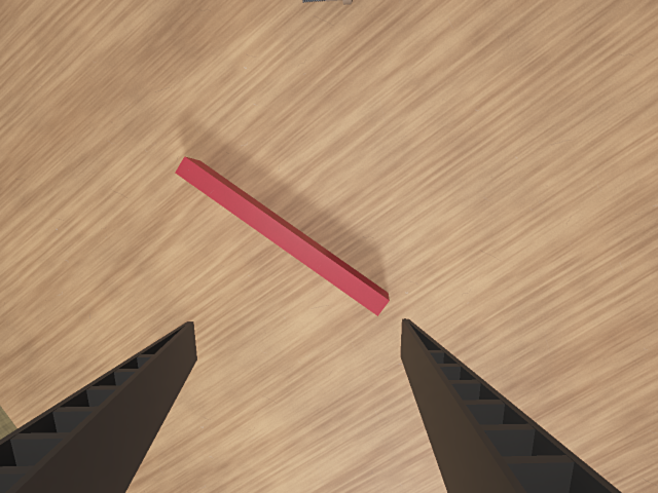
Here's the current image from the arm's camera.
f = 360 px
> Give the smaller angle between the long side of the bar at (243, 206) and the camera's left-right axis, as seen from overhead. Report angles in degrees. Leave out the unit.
35
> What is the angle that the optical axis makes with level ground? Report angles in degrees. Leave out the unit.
80
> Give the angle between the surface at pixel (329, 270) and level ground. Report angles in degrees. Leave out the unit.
0
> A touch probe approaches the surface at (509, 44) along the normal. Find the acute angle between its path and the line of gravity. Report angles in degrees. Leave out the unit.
0
